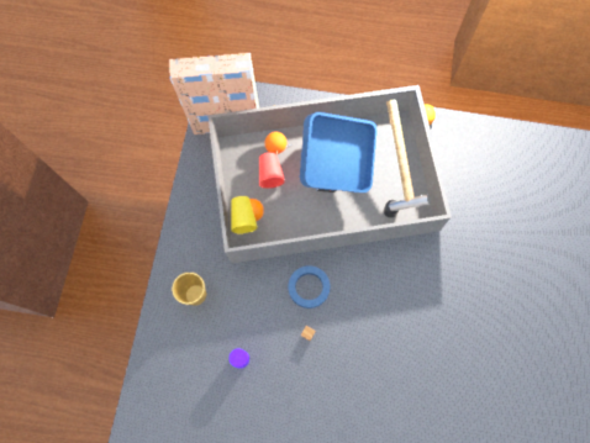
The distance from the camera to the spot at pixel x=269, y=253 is 1.4 metres.
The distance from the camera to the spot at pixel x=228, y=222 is 1.5 metres.
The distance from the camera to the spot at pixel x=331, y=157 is 1.4 metres.
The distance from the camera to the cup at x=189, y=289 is 1.5 metres.
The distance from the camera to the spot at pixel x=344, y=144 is 1.4 metres.
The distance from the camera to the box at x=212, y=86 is 1.4 metres.
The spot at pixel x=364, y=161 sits 1.5 metres from the camera.
